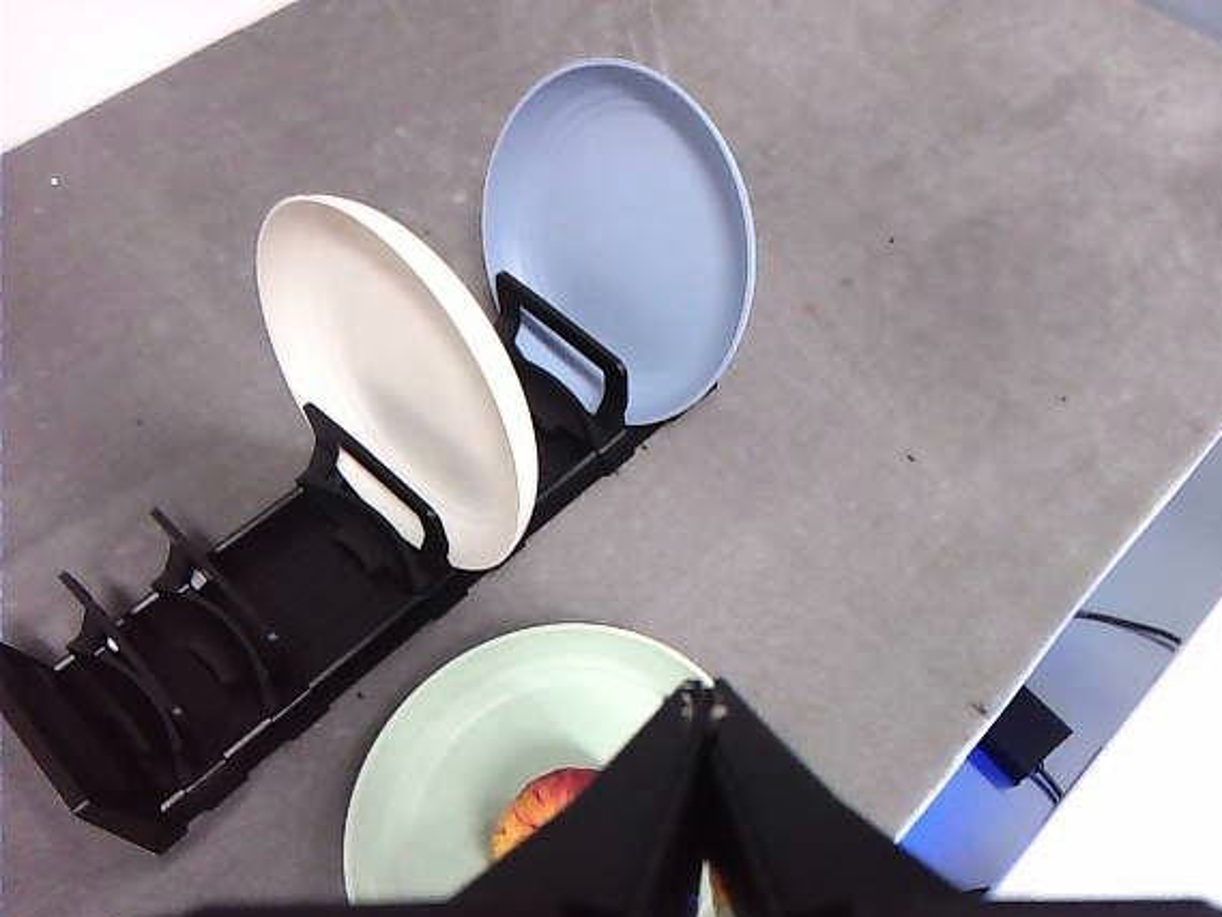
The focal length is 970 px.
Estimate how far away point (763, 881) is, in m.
0.08
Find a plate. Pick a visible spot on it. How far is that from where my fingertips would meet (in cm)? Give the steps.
Where the fingertips would meet: at (703, 714), depth ≈ 13.3 cm
Plate: at (484, 731), depth ≈ 50.7 cm
Forward = object depth - fingertip depth = 50.7 - 13.3 = 37.4 cm
Right of the fingertips ≈ -11.4 cm
Down from the fingertips ≈ 8.4 cm
Distance = √(forward² + right² + down²) = √(37.4² + (-11.4)² + 8.4²) = 40.0 cm
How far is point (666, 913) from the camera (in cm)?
9.7
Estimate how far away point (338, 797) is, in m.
0.49
